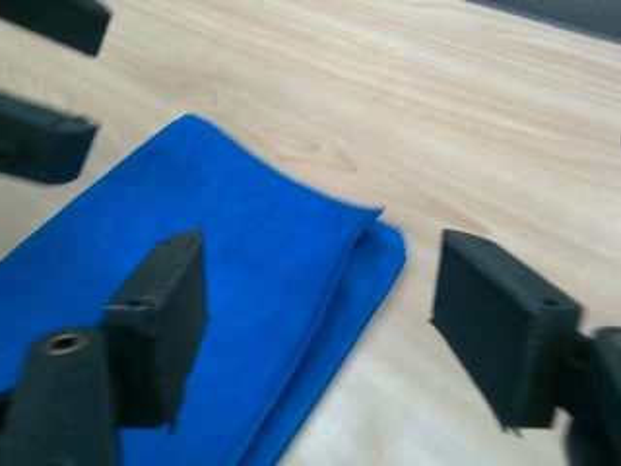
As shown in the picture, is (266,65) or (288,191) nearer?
(288,191)

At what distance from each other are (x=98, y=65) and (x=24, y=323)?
0.616 ft

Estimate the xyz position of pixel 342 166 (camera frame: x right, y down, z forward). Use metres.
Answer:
(0.017, -0.036, 0.229)

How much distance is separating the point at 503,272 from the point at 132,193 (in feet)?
0.626

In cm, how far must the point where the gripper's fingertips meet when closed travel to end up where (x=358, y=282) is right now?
8.0

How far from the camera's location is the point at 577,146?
0.777 feet

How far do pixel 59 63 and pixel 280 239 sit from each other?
217 mm

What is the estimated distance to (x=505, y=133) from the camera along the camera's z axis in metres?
0.243

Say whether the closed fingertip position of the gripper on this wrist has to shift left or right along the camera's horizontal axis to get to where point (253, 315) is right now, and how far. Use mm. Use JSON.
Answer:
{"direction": "left", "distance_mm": 27}

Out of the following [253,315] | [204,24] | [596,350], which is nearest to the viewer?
[596,350]

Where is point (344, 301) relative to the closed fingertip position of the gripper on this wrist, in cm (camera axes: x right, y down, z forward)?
(1.2, 2.3, 7.1)

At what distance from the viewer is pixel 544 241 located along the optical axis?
204 mm

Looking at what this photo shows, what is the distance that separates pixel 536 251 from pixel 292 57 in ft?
0.625

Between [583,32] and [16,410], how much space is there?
63.28 inches

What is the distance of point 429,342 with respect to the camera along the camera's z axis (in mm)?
177

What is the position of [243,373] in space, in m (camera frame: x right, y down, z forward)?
(-0.027, 0.056, 0.167)

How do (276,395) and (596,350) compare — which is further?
(276,395)

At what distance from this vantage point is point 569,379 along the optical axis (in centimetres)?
6.7

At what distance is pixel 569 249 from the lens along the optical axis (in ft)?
0.661

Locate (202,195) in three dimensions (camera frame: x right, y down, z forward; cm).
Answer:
(-5.6, -2.0, 21.5)

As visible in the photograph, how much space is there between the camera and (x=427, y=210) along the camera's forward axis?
0.213 metres

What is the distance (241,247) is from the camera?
0.199 metres

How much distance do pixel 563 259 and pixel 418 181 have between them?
75mm

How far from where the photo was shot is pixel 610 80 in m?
0.267

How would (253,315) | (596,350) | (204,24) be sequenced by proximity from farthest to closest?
(204,24) → (253,315) → (596,350)

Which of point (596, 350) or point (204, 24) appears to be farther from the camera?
point (204, 24)

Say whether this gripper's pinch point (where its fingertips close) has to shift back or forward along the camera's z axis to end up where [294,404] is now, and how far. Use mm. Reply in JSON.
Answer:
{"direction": "forward", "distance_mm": 48}
